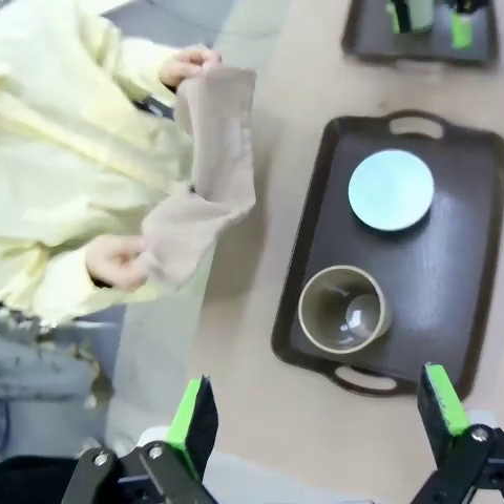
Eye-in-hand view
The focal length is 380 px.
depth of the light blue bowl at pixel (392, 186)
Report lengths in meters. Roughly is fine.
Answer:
I'd estimate 0.49 m.
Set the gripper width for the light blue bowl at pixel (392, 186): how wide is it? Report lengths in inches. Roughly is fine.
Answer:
5 in or so.
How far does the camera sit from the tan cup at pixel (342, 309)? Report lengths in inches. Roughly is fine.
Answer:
Maybe 20 in.
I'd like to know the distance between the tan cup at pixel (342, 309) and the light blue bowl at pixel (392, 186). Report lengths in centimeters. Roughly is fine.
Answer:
About 18 cm.
